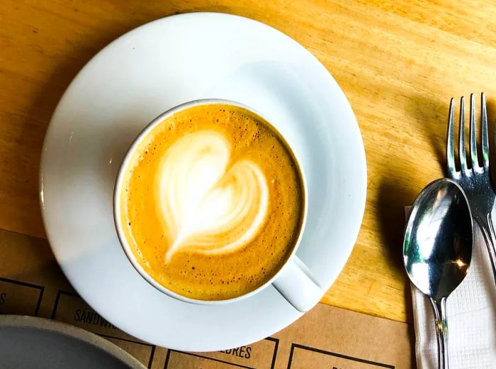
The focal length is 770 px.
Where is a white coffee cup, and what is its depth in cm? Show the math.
Pixel: (285, 275)
Edges: (130, 147), (313, 305)
Size in the image = sqrt((313 - 130)^2 + (305 - 147)^2) = 242 px
Actual size: about 10.3 cm
Depth = focal length * actual size / size in the image = 770 * 10.3 / 242 = 32.8 cm
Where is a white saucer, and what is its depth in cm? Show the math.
Pixel: (156, 89)
Edges: (80, 294), (301, 47)
Size in the image = sqrt((301 - 80)^2 + (294 - 47)^2) = 331 px
Actual size: about 15.3 cm
Depth = focal length * actual size / size in the image = 770 * 15.3 / 331 = 35.6 cm
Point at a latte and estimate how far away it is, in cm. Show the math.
Pixel: (211, 201)
Edges: (201, 299), (221, 103)
Size in the image = sqrt((221 - 201)^2 + (299 - 103)^2) = 197 px
Actual size: about 8.7 cm
Depth = focal length * actual size / size in the image = 770 * 8.7 / 197 = 34.0 cm
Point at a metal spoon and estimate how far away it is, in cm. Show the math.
Pixel: (438, 249)
Edges: (438, 367), (440, 179)
Size in the image = sqrt((440 - 438)^2 + (367 - 179)^2) = 188 px
Actual size: about 9.4 cm
Depth = focal length * actual size / size in the image = 770 * 9.4 / 188 = 38.5 cm
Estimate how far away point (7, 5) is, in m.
0.373
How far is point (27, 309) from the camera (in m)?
0.381
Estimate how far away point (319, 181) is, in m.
0.363
